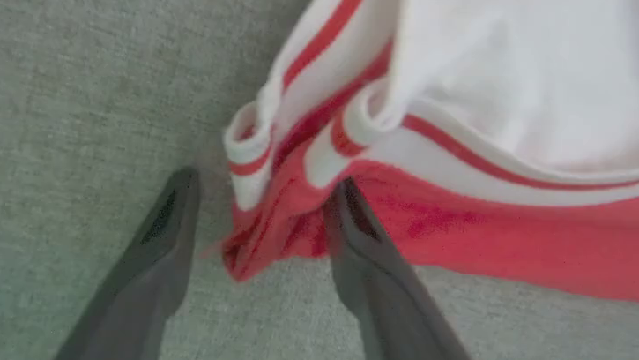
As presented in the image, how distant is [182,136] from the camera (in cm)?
9.1

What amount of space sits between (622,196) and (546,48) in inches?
1.84

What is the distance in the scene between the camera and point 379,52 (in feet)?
0.319

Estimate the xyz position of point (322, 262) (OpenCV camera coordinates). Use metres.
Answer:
(0.000, 0.021, 0.114)

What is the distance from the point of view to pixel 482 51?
0.350ft

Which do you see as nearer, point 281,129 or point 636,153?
point 281,129

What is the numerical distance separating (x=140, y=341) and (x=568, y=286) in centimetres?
12.9

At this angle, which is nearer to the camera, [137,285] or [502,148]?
[137,285]

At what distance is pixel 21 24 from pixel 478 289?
135 millimetres

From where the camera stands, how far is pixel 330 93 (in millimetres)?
96

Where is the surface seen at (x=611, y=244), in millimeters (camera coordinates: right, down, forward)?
(86, 19, 142)

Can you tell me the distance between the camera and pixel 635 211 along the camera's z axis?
5.33 inches

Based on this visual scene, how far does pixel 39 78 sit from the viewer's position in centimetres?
7.7

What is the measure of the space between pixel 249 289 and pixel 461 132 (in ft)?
0.207

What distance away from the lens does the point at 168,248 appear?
75 mm

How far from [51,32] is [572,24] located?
12.8 centimetres

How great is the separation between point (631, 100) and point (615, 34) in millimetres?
19

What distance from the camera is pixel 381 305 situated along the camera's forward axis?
0.244ft

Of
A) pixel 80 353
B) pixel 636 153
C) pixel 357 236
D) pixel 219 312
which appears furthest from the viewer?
pixel 636 153

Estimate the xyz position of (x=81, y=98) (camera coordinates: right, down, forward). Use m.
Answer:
(-0.049, -0.017, 0.081)

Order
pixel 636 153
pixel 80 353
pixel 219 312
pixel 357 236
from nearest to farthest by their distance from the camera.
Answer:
pixel 80 353 → pixel 357 236 → pixel 219 312 → pixel 636 153

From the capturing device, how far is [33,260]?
8.6cm
